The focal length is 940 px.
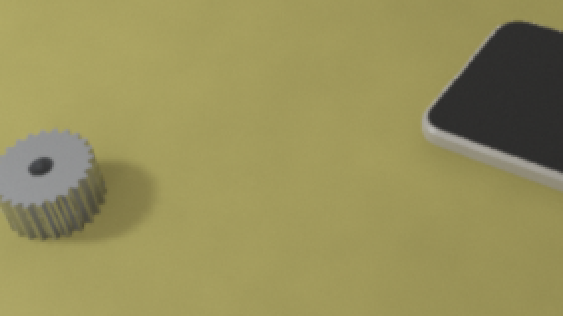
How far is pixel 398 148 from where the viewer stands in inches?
14.59

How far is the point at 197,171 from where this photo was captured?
37.6 cm

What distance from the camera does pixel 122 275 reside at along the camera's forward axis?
13.50 inches

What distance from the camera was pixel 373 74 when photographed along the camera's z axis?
403 millimetres

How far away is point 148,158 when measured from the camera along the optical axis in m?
0.386

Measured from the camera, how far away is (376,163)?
366 millimetres

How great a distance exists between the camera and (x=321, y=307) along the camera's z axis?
322mm
